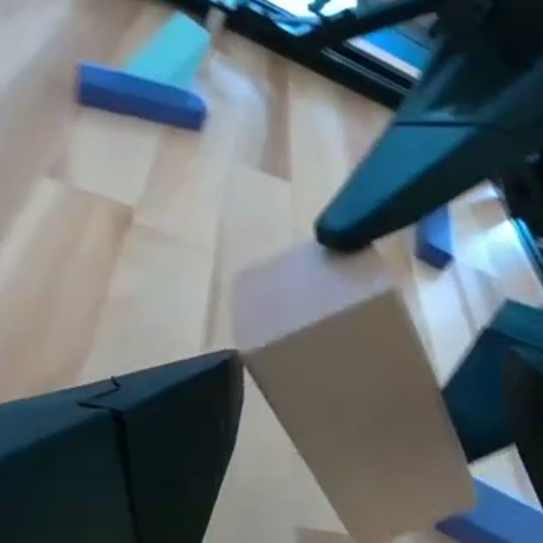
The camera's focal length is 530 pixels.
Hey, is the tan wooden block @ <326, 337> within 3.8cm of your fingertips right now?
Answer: yes
